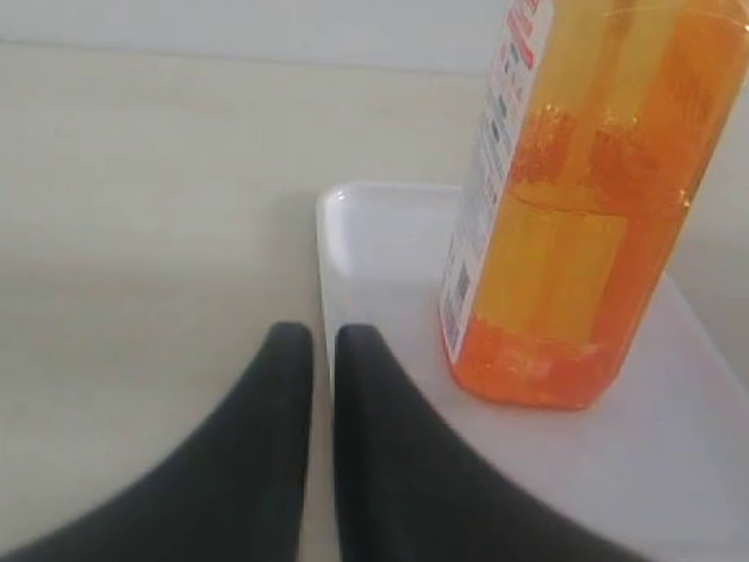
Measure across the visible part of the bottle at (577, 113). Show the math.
Physical size ≈ 8.9 cm
Endpoints: (490, 89), (711, 152)
Size in the image = √((711 − 490)² + (152 − 89)²) = 230 px
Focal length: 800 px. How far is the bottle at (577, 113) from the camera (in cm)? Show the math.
Depth = focal length × physical size / size in the image = 800 × 8.9 / 230 = 31.0 cm
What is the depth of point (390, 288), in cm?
43.9
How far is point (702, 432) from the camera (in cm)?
37.0
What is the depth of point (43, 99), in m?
0.598
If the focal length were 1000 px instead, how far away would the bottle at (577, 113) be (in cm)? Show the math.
Depth = focal length × physical size / size in the image = 1000 × 8.9 / 230 = 38.7 cm
